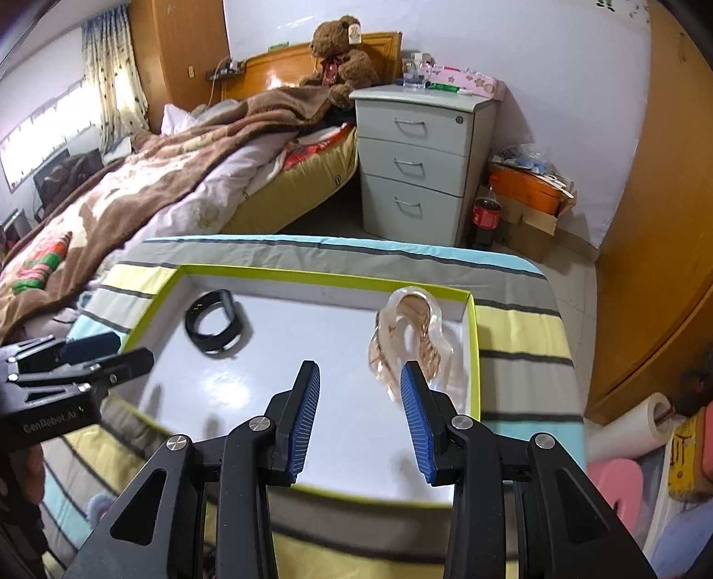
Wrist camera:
So which is further, the spot at <240, 248> or the spot at <494, 249>?

The spot at <494, 249> is the more distant one.

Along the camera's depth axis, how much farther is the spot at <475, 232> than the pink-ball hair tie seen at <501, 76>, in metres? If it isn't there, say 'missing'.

missing

Find a wristband and give the pixel. If it isn't there, say 'missing'.

<214, 322>

